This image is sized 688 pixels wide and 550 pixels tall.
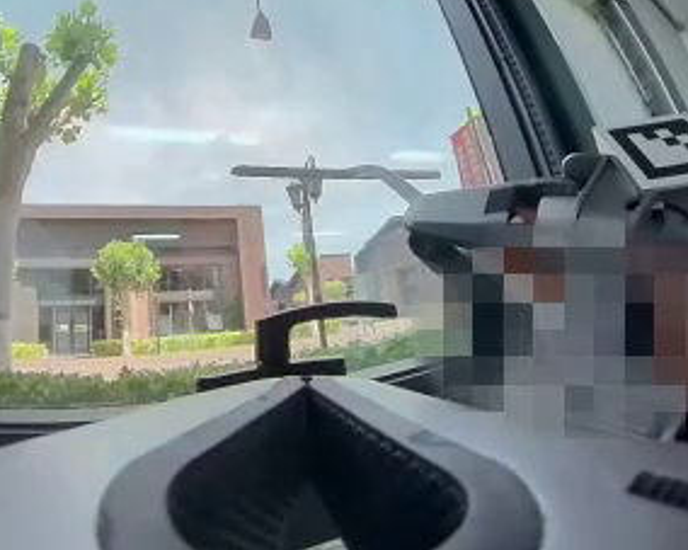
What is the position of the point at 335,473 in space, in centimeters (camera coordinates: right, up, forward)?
(-0.2, -5.6, 10.1)

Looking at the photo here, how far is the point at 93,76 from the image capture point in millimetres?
291

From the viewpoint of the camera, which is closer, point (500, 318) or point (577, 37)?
point (500, 318)

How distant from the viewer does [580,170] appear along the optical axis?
172 millimetres

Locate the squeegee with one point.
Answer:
[316, 173]

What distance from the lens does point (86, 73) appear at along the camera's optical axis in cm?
28.8

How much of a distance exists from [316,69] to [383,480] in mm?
454

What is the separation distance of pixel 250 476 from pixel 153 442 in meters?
0.026

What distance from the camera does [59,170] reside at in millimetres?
279

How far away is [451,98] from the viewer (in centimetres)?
51.7

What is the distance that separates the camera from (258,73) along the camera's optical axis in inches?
14.83

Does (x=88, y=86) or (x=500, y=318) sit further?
(x=88, y=86)

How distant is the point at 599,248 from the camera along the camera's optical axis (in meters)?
0.145

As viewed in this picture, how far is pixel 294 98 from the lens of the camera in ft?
1.298

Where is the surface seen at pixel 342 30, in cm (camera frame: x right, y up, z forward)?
(0.4, 34.3, 44.3)

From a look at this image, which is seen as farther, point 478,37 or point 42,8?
point 478,37

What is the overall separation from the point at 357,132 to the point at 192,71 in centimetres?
21.1

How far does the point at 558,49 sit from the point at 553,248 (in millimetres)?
523
